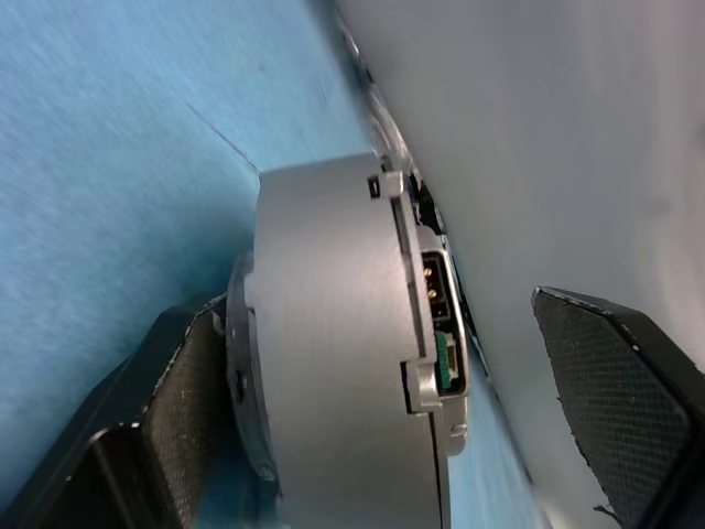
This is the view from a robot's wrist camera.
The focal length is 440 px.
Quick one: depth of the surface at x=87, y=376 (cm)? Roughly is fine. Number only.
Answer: 7
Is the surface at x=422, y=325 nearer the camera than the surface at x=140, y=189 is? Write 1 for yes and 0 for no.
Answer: 1
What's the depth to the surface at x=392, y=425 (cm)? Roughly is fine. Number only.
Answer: 7
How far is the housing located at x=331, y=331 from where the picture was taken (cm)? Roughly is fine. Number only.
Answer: 7
